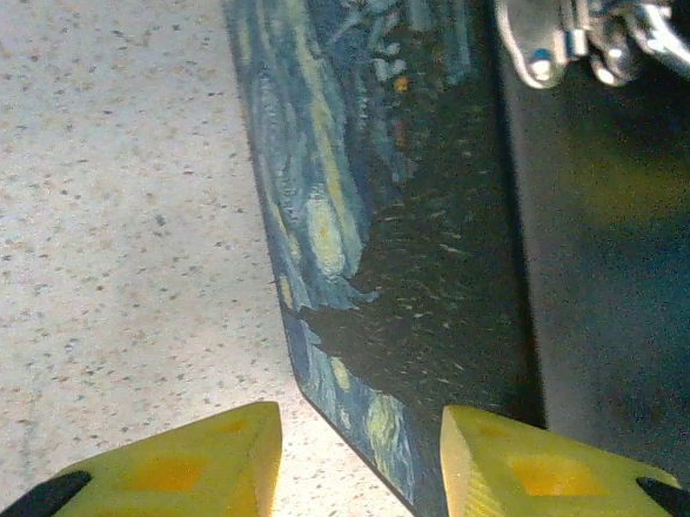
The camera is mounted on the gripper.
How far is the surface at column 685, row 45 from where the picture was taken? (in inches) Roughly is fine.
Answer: Approximately 3 in
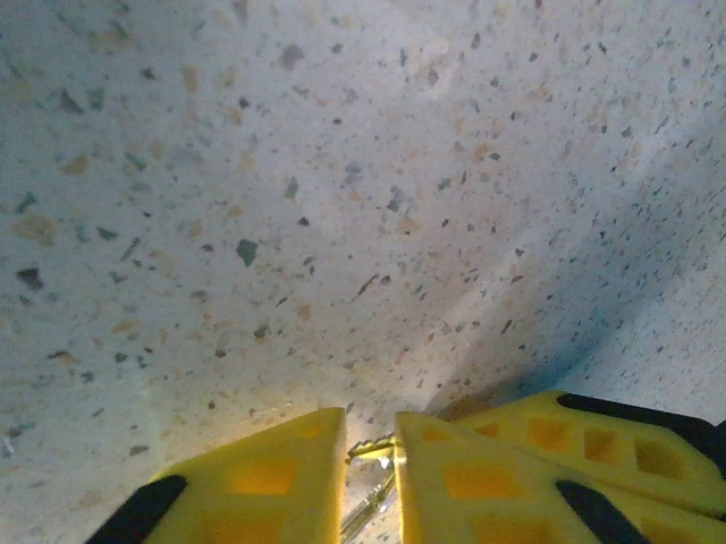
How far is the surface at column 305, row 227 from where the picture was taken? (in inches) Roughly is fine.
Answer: Approximately 3 in
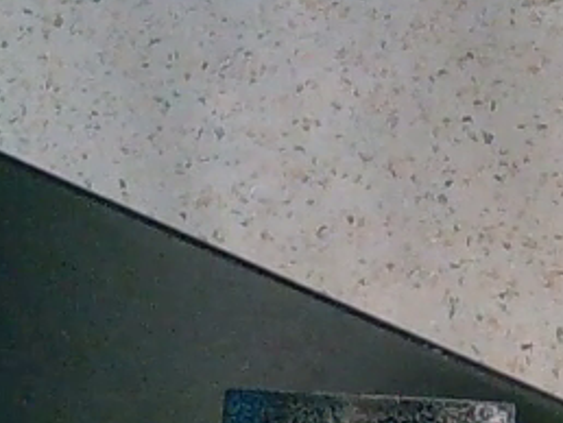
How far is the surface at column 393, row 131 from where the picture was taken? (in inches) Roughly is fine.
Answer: Approximately 12 in
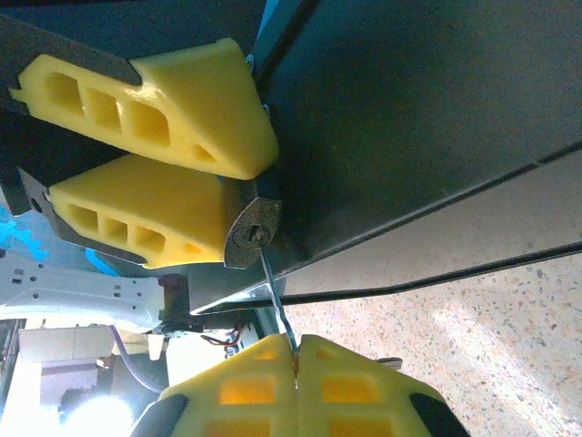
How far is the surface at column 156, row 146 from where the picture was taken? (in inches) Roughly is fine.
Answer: Approximately 4 in
